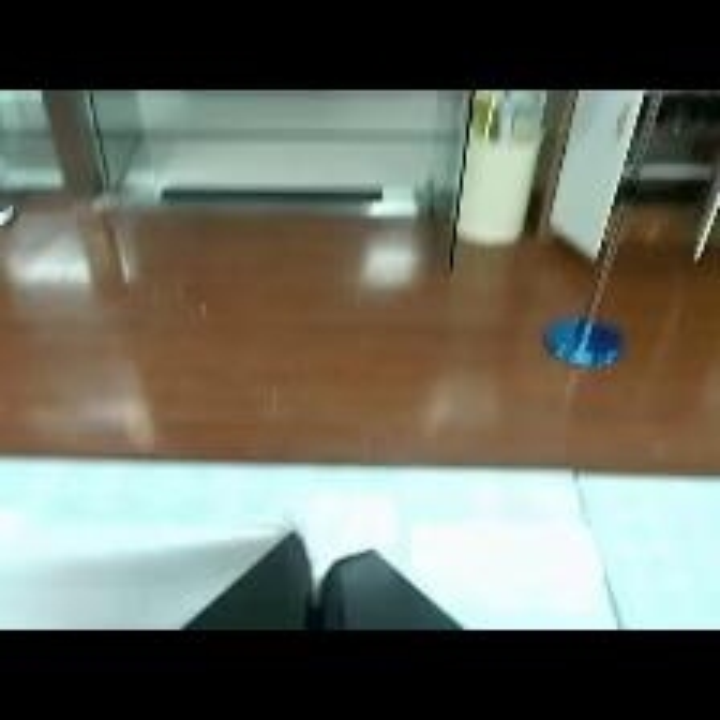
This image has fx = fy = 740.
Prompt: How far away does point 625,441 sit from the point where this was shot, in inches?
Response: 38.1in

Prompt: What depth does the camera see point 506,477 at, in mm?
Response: 903mm

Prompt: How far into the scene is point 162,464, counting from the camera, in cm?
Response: 93.8cm

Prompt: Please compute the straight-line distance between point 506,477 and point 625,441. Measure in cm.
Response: 18.8cm

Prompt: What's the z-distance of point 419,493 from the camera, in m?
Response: 0.888m

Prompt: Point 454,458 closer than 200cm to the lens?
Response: Yes

